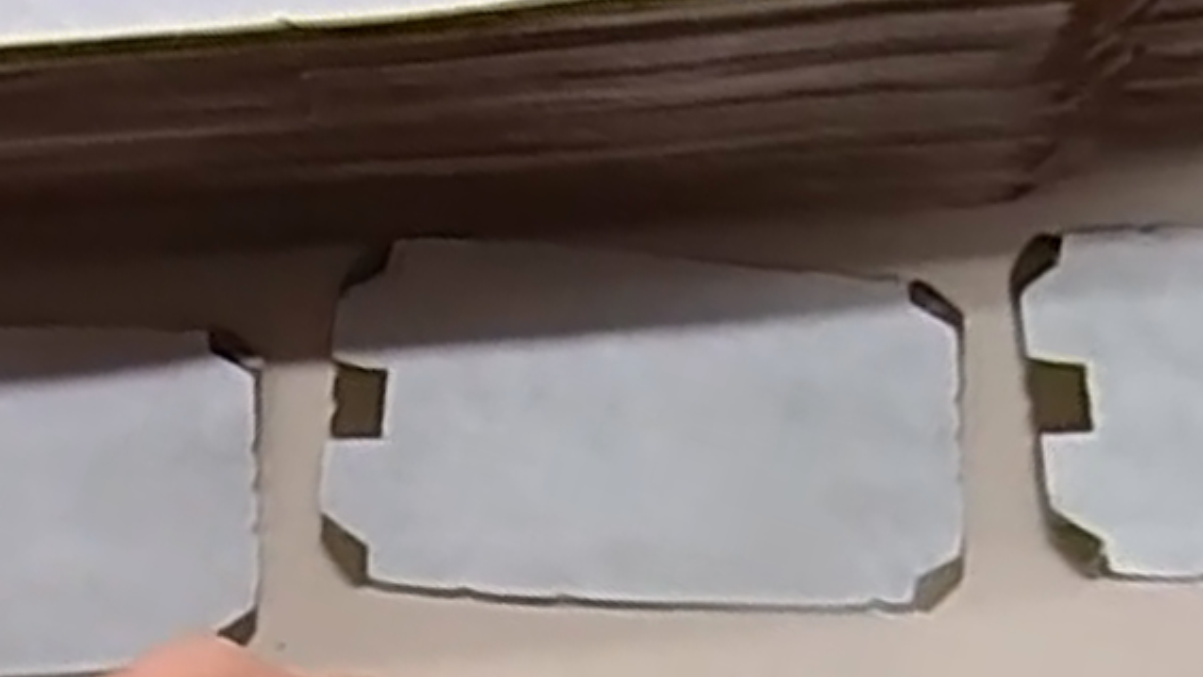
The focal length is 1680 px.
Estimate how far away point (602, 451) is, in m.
0.320
